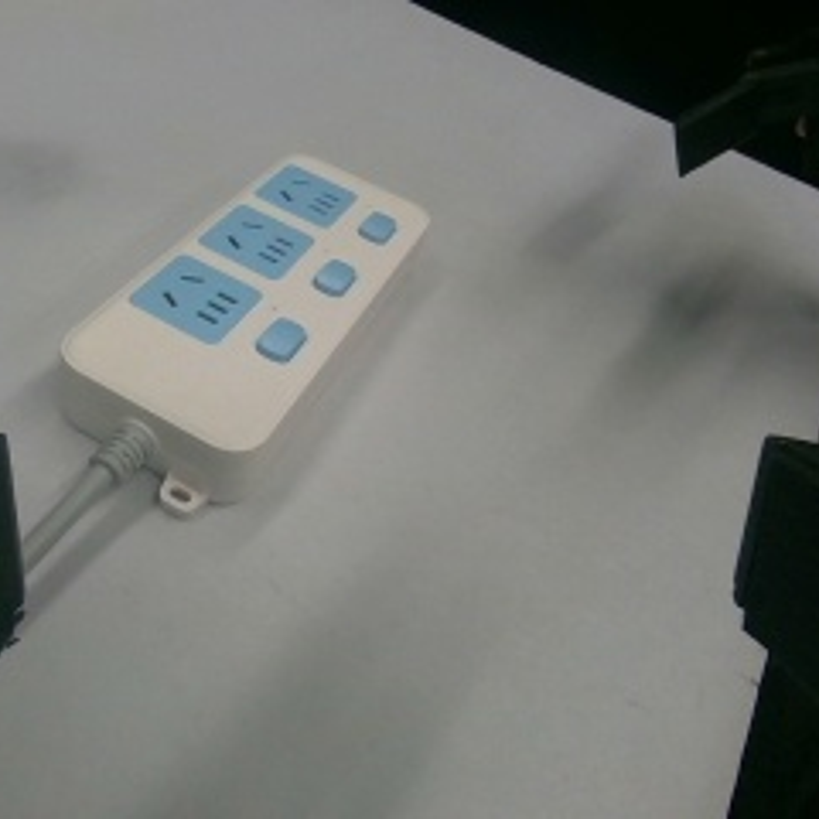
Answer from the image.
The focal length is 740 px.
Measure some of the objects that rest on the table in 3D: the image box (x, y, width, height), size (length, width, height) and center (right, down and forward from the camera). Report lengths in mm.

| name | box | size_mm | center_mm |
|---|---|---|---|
| white power strip | [61, 157, 369, 358] | [160, 72, 32] | [-53, -36, 267] |

